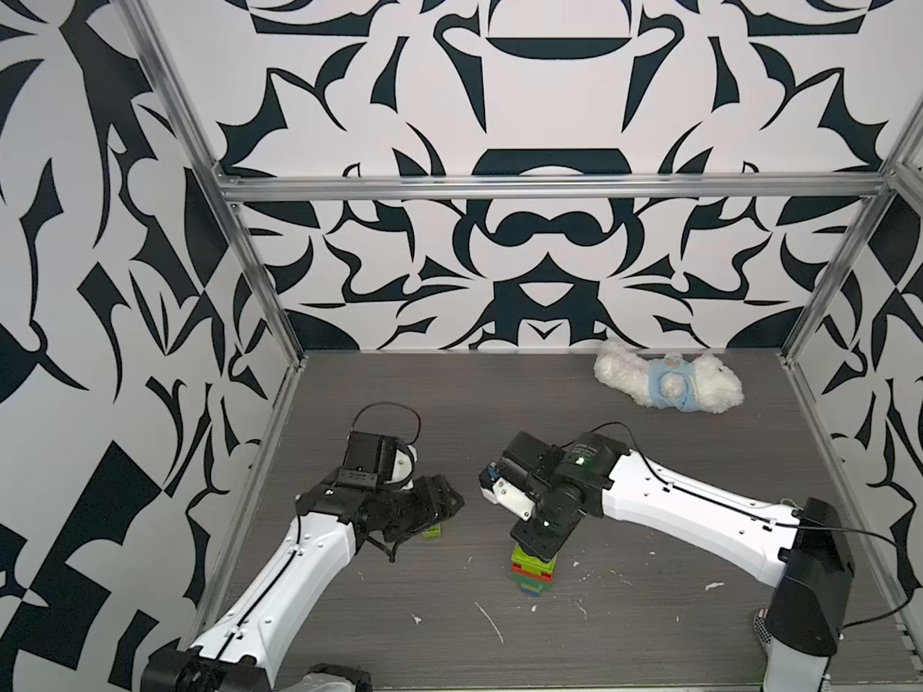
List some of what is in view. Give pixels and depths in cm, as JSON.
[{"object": "white plush toy", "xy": [704, 383], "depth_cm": 105.4}]
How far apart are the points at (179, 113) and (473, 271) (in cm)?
55.0
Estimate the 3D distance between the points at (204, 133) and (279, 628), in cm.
84.1
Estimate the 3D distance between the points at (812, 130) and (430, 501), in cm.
88.3
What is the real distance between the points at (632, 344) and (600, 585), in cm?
60.5
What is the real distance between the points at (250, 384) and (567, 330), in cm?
69.7
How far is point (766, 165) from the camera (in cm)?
94.1
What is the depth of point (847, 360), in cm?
107.8
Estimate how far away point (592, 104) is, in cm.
86.0
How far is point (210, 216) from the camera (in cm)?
95.6
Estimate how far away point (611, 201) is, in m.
1.00
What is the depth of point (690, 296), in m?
1.18
